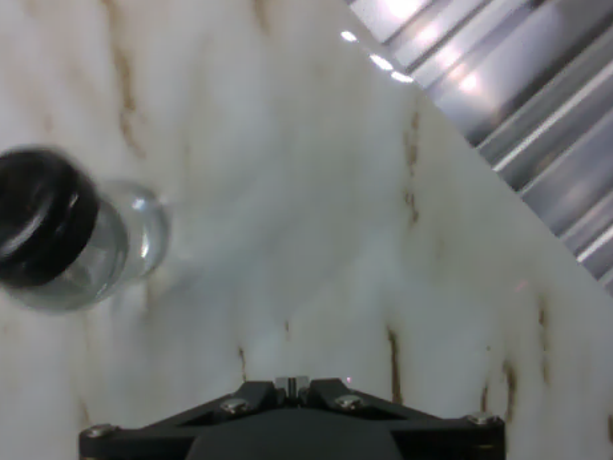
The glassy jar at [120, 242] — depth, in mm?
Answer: Estimated at 293 millimeters.
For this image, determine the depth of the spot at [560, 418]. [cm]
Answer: 39.1 centimeters, roughly.
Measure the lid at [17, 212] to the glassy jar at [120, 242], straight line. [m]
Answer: Somewhere around 0.051 meters.
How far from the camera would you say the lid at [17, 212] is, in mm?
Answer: Somewhere near 255 millimeters.
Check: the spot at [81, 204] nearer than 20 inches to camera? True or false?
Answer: true
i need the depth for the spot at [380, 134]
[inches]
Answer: About 14.7 inches from the camera.
